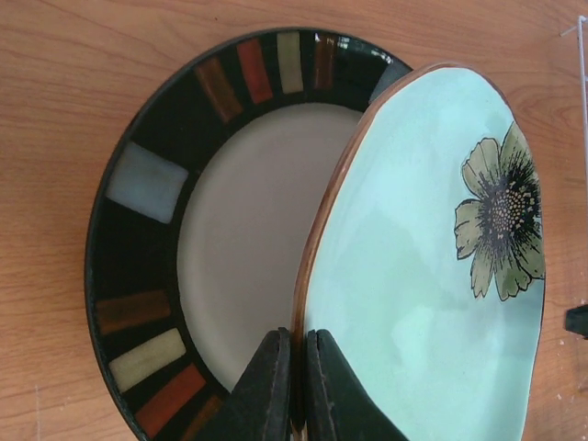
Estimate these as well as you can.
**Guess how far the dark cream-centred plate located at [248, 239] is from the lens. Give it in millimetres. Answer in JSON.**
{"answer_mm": 180}

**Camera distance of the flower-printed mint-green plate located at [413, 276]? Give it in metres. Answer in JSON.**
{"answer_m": 0.156}

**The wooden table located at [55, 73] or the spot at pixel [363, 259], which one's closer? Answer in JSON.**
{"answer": "spot at pixel [363, 259]"}

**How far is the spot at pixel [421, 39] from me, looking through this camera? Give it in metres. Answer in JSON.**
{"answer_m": 0.266}

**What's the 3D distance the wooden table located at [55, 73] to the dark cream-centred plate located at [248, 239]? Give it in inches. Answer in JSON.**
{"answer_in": 4.4}

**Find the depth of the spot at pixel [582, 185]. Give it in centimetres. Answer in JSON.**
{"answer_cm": 36.5}

